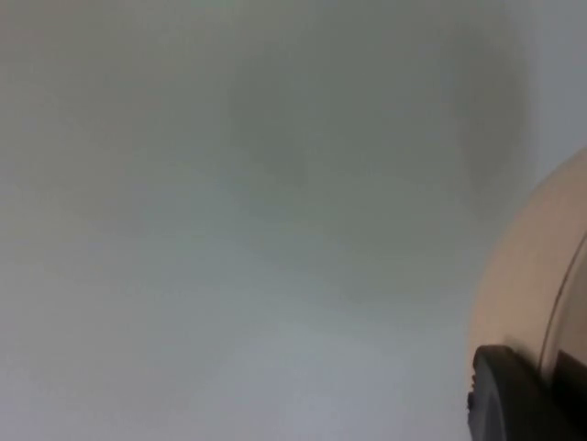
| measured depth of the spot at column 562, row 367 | 4.2 inches |
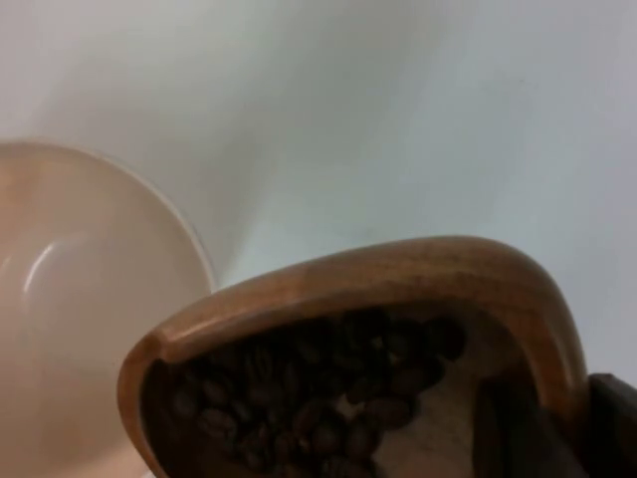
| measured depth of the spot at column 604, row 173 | 14.2 inches |
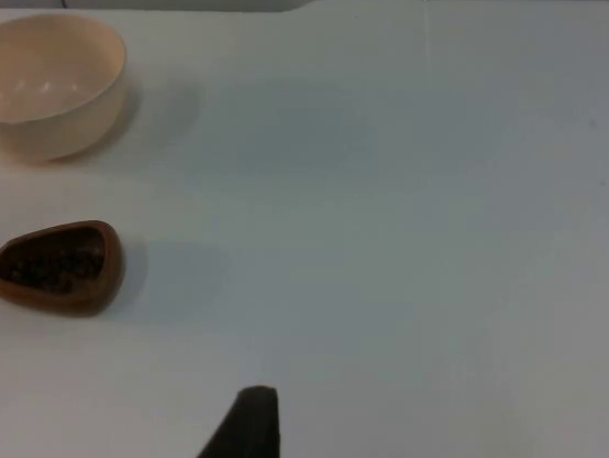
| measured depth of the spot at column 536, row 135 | 22.8 inches |
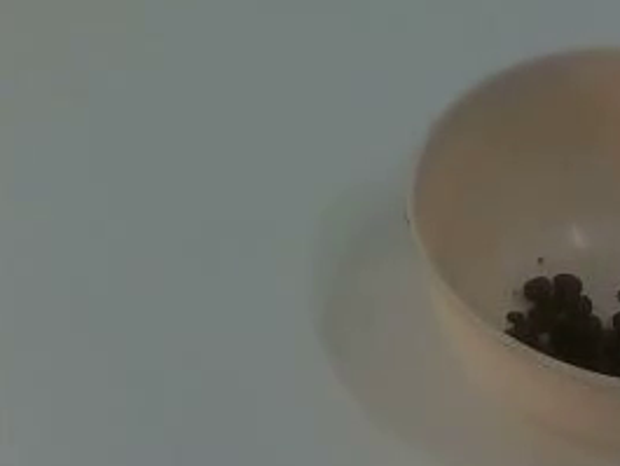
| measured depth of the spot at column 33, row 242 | 20.7 inches |
